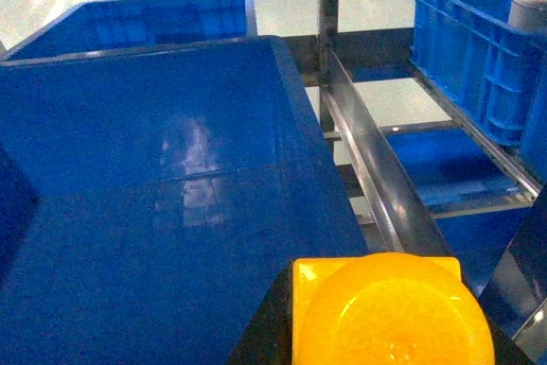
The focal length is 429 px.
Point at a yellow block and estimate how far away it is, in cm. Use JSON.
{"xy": [391, 351], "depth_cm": 6.2}
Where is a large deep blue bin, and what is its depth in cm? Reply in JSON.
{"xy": [131, 191], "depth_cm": 52.3}
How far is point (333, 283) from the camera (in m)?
0.072
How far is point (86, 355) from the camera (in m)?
0.365
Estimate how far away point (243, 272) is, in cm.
42.7
